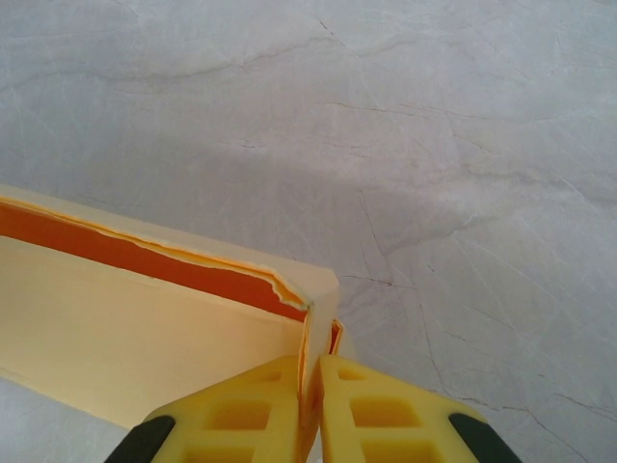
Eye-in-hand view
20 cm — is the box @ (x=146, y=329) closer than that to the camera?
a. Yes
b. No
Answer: a
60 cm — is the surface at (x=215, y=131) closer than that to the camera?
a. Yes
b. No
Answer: a
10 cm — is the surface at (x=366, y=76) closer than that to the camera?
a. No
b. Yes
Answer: a
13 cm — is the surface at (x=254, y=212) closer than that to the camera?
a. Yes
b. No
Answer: b
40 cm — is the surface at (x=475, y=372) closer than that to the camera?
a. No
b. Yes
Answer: b
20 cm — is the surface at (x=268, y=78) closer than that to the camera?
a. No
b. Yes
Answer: a
